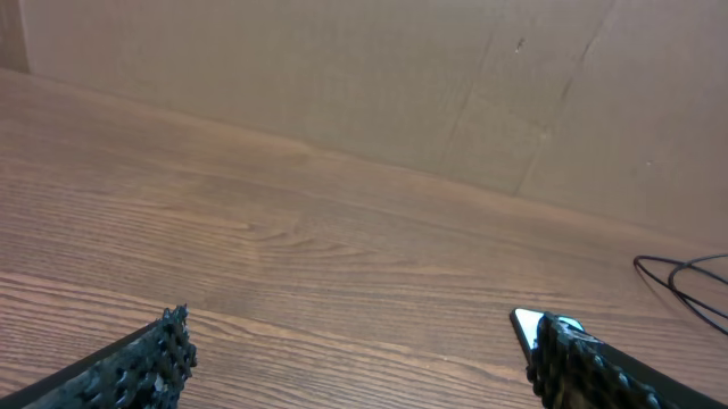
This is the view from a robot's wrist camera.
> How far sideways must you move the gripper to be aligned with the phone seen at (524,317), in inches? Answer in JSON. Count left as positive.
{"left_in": -6.2}
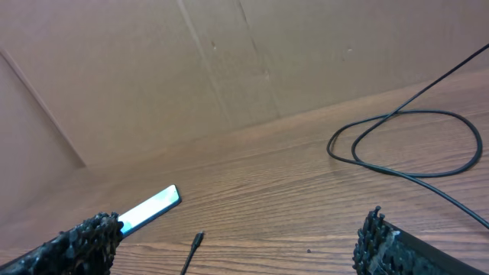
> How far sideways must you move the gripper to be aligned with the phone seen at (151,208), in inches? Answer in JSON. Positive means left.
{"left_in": 7.1}
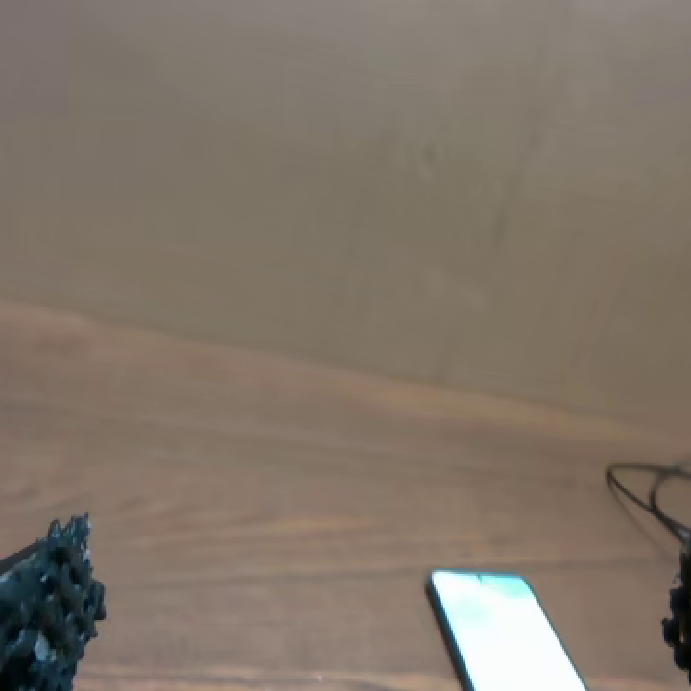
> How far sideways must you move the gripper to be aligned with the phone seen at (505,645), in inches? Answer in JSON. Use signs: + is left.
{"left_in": -2.7}
